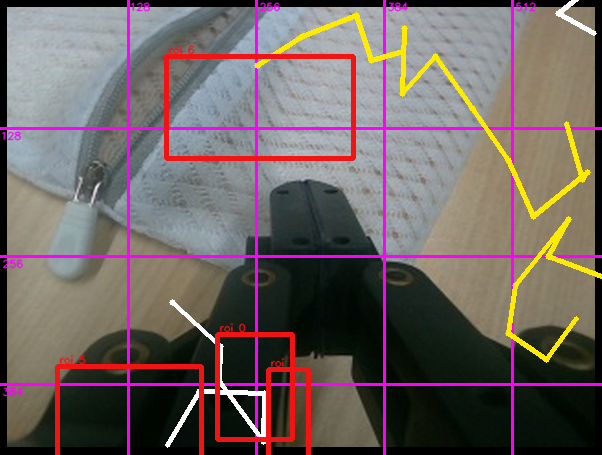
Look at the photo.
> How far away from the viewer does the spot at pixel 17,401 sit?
Approx. 89 millimetres.
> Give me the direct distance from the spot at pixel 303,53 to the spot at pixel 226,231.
Approx. 65 millimetres.
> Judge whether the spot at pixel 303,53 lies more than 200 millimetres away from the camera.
Nope.
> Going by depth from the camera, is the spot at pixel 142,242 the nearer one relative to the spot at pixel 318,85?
Yep.
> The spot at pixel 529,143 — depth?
Approx. 139 millimetres.
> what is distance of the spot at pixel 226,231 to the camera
Approx. 103 millimetres.
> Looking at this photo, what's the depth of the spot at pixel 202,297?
Approx. 104 millimetres.
